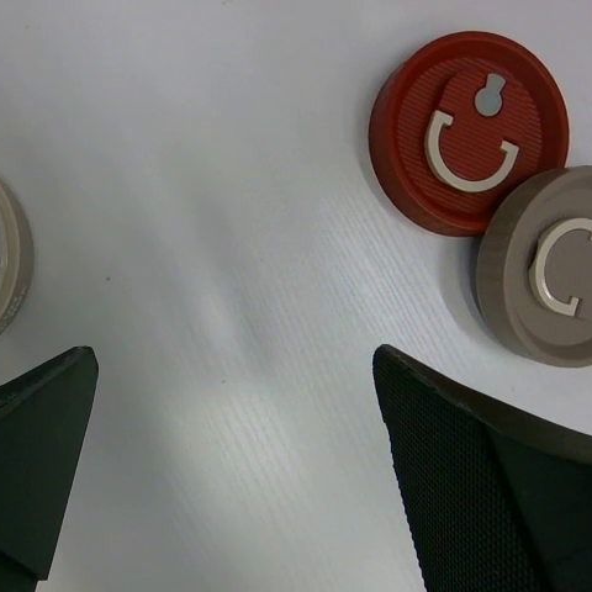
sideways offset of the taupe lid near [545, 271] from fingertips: right: 17.5 centimetres
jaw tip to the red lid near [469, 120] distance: 22.1 centimetres
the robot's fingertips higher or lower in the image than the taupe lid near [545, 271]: lower
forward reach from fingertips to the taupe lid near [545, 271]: 10.2 centimetres
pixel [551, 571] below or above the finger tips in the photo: below
